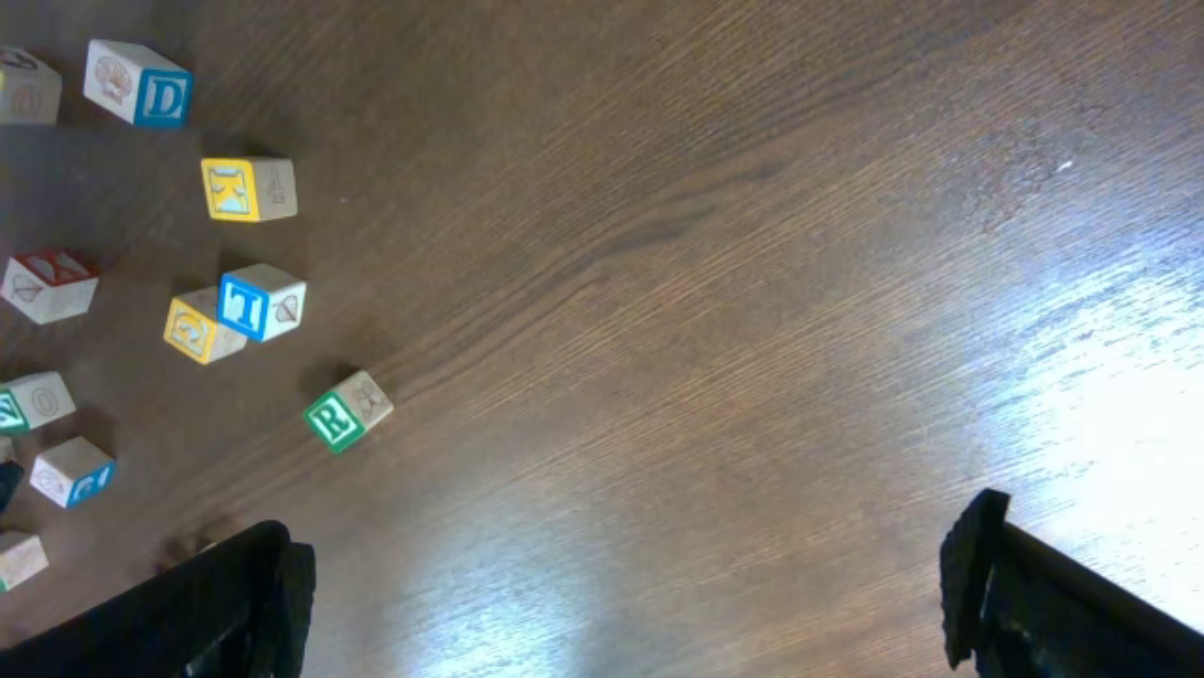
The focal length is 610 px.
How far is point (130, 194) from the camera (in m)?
0.360
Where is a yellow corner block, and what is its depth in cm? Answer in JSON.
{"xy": [228, 172], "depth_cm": 30.5}
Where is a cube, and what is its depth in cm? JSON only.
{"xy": [348, 411], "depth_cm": 33.7}
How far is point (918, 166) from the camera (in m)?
0.263
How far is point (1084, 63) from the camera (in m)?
0.239
